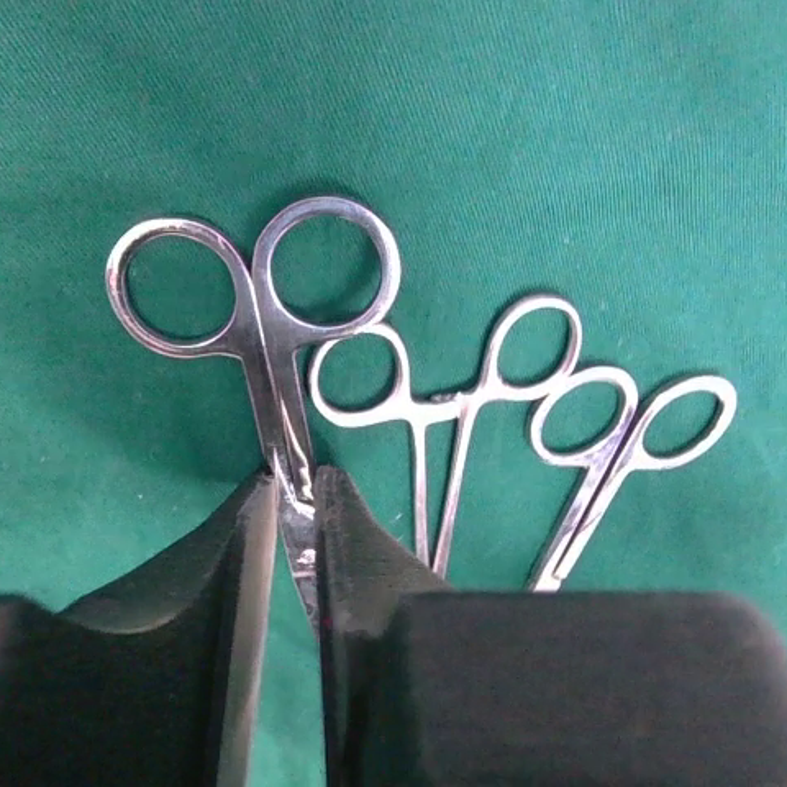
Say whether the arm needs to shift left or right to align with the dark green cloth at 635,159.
Right
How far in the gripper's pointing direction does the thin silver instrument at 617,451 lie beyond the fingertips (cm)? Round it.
1 cm
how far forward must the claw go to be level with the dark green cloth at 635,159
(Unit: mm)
26 mm
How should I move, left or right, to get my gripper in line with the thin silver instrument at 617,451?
Right
